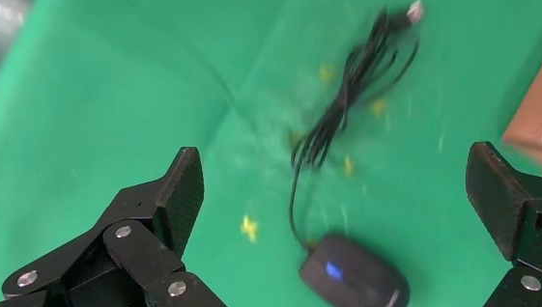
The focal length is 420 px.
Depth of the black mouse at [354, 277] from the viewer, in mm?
About 359 mm.
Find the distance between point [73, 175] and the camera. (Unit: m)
That's 0.323 m.
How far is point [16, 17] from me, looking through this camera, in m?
0.296 m or so.
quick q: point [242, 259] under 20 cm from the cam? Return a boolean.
False
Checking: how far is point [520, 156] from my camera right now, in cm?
Maybe 37.4 cm.
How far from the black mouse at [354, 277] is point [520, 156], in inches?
It's about 7.6 in.
